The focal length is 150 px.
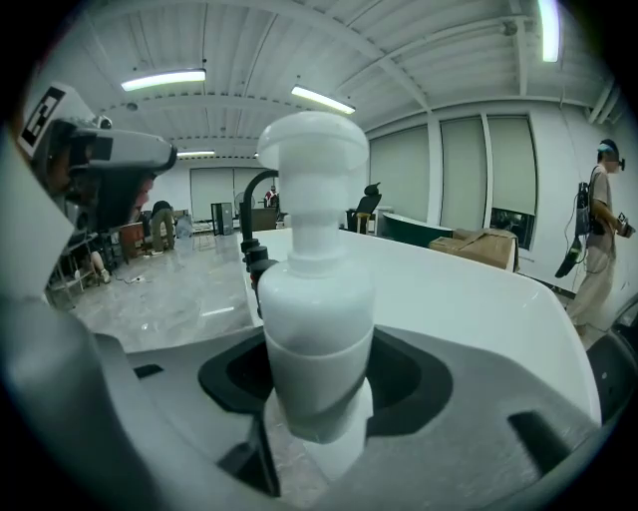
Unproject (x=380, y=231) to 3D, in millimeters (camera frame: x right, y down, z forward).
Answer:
(1174, -410, 2843)

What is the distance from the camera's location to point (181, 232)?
4.255 m

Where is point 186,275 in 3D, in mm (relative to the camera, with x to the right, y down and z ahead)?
(-1765, 319, 1584)

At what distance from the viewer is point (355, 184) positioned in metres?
3.783

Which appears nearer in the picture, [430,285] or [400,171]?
[430,285]

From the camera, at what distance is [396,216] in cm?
272.3

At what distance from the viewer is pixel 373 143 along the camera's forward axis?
3.168m

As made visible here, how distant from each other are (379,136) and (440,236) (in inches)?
108.20

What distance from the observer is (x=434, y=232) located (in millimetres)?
1913

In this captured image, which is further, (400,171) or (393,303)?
(400,171)

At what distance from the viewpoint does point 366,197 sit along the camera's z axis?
207.6 centimetres

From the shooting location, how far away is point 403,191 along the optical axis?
9.325ft

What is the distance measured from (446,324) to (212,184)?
7245 millimetres

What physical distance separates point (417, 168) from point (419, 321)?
11.030ft

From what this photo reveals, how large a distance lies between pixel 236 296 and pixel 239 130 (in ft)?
13.928

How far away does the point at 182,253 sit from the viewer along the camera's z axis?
2585 millimetres

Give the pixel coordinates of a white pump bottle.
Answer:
(316,300)
